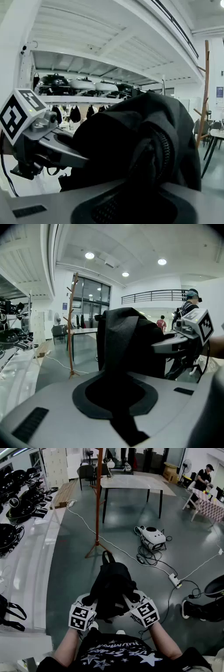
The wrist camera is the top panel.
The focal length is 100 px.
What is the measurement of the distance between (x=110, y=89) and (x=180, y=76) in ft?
14.732

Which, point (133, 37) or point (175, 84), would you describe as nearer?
point (133, 37)

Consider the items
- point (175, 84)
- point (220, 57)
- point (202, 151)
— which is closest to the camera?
point (202, 151)

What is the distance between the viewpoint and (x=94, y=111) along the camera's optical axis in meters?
1.739

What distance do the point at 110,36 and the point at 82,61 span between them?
4.961 feet

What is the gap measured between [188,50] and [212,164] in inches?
115.46

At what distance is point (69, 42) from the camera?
2.313 meters

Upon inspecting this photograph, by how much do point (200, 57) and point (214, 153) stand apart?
4320 mm

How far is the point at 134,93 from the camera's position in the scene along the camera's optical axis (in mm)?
1360

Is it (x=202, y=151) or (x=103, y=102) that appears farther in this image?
(x=202, y=151)

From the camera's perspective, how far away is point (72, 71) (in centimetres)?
152.2

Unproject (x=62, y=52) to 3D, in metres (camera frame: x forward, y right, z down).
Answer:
(0.952, -0.496, -0.575)

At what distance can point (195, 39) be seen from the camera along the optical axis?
11.485ft

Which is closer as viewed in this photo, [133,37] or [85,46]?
[133,37]

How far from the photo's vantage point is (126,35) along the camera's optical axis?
6.000ft

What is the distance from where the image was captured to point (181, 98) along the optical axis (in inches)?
161.17

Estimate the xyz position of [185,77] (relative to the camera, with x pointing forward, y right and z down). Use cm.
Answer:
(399.0, 331.4, -176.6)

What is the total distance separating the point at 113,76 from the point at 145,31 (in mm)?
1160

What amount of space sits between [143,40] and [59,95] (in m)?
2.255

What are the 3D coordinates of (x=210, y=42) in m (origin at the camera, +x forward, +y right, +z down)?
(2.940, 4.127, -3.459)

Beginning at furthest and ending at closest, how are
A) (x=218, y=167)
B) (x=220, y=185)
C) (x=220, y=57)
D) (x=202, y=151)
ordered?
(x=220, y=57)
(x=202, y=151)
(x=218, y=167)
(x=220, y=185)

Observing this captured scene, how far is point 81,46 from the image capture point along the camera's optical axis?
98.38 inches

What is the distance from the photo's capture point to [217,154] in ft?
5.178
